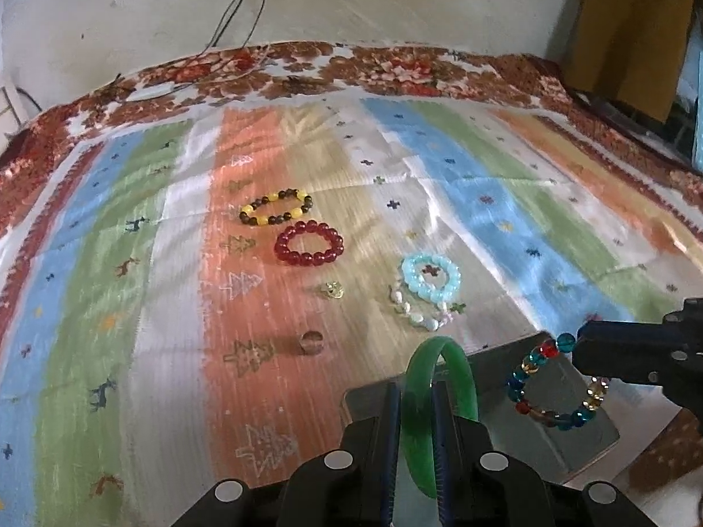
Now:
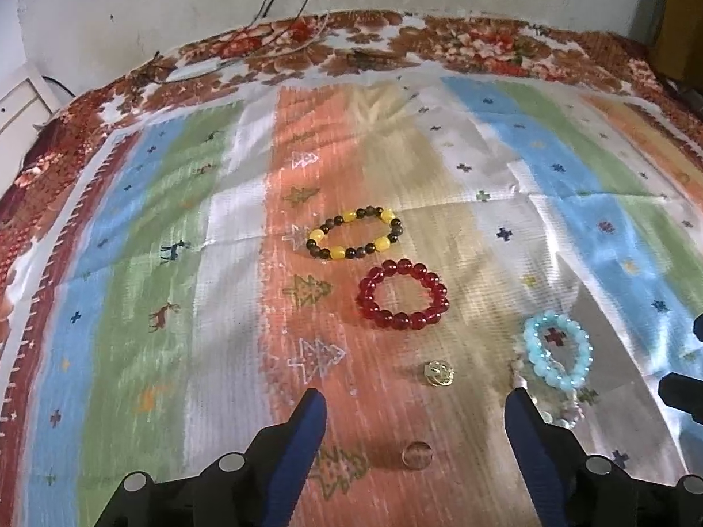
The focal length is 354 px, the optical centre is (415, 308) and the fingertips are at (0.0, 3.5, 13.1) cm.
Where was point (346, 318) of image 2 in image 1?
[265, 260]
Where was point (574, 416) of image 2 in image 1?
[443, 318]
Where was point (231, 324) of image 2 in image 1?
[179, 267]
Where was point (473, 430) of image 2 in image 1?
[357, 327]
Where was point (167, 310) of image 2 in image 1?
[129, 263]
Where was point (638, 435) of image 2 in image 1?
[505, 333]
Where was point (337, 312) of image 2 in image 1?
[259, 256]
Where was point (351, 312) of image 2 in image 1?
[270, 256]
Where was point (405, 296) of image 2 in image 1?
[311, 246]
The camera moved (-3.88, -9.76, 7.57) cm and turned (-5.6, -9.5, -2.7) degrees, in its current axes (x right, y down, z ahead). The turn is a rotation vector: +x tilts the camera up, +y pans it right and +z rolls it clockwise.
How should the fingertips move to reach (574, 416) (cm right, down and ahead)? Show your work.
In image 1: (443, 318)
Lens distortion: too large to triangulate
Depth ≈ 23.4 cm
Right of the camera ≈ 11.8 cm
Down from the camera ≈ 8.0 cm
From the fingertips = (right, down, depth) − fingertips = (11.8, 8.0, 23.4) − (0.0, 3.5, 13.1) = (11.8, 4.5, 10.3) cm
Between the fingers? no
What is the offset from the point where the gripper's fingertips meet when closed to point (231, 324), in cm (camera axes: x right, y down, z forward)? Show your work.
In image 1: (179, 267)
Lens distortion: too large to triangulate
Depth ≈ 26.2 cm
Right of the camera ≈ -15.0 cm
Down from the camera ≈ 1.3 cm
From the fingertips = (right, down, depth) − fingertips = (-15.0, 1.3, 26.2) − (0.0, 3.5, 13.1) = (-15.0, -2.2, 13.1) cm
Between the fingers? no
